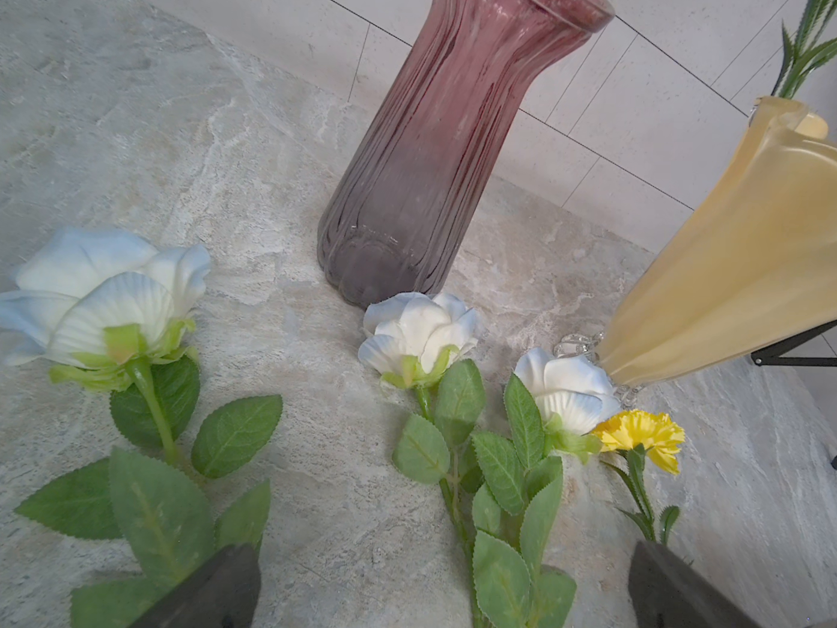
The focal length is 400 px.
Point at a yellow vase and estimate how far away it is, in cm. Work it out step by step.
Position in the image: (800, 248)
Endpoints: (742, 139), (792, 334)
Apparent size = sqrt((792 - 742)**2 + (334 - 139)**2) = 201 px
True size ~ 11.6 cm
Depth = focal length * true size / apparent size = 400 * 11.6 / 201 = 23.1 cm
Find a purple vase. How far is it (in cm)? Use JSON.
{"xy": [516, 8], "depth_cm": 17.6}
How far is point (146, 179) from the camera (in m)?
0.279
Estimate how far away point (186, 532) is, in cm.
16.6
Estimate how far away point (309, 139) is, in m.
0.387
